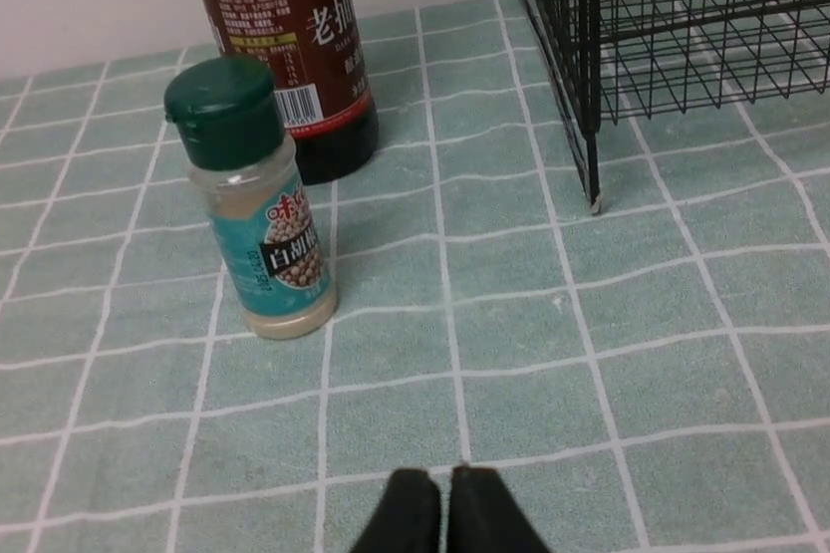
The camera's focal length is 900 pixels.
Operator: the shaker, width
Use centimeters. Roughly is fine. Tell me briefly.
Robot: Probably around 3 centimetres.
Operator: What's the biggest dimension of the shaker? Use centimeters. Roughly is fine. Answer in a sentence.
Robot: It measures roughly 11 centimetres.
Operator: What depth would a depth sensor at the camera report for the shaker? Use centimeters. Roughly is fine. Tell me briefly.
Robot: 31 centimetres from the camera.
